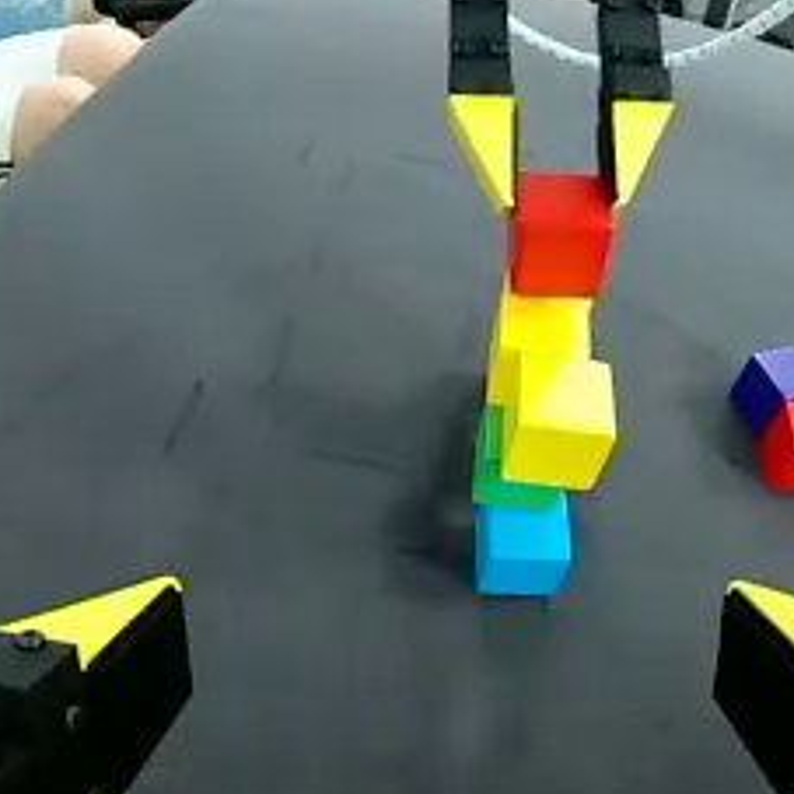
Input: Held up as a printed transparency and seen from its reverse side, which side of the purple cube located at (778,376) would the red cube located at (561,222) be on, left or right?
Output: right
Input: In a Ken Burns effect going from the purple cube located at (778,376) to the blue cube located at (522,561), does the view drift left or right?
Output: left
